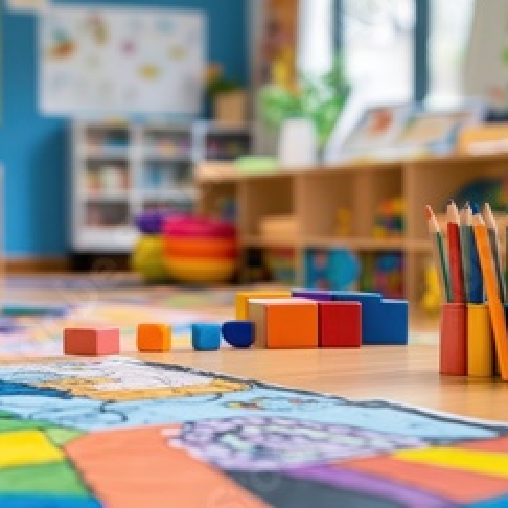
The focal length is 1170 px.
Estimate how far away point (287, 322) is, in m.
1.281
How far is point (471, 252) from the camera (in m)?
1.130
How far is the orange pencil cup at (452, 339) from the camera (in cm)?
109.9
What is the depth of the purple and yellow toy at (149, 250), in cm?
506.2
